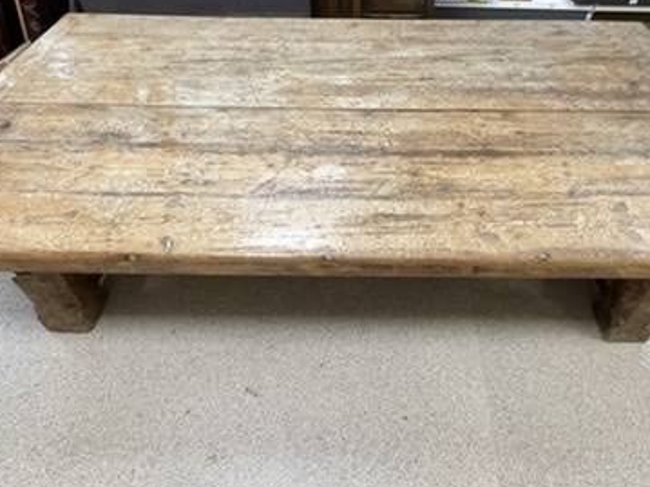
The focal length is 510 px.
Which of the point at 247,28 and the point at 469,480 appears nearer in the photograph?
the point at 469,480

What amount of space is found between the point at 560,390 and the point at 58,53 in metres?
1.56

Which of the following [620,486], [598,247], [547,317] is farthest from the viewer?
[547,317]

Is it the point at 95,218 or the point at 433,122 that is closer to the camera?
the point at 95,218

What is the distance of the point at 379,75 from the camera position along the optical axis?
4.39 ft

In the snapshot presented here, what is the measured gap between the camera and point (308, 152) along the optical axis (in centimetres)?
110

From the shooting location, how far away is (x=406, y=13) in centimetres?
224

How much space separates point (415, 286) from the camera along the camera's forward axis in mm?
1450

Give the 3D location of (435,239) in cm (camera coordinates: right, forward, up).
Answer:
(20, 91, 1)

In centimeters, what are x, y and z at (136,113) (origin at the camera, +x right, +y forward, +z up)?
(-43, 122, 31)

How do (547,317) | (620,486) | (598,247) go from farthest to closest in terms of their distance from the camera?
(547,317), (620,486), (598,247)

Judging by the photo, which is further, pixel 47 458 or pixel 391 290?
pixel 391 290

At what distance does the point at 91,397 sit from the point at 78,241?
48cm

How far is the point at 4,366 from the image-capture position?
51.9 inches

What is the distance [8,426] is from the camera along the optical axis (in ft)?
3.98

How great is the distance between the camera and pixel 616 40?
144 cm

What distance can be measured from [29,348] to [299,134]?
86 centimetres

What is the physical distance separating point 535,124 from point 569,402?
2.15 ft

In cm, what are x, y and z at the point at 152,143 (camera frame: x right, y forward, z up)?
(-37, 114, 22)

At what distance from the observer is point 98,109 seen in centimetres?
124

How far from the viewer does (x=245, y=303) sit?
143 cm

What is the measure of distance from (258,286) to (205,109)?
0.51m

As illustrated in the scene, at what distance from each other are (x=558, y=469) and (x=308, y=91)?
40.7 inches
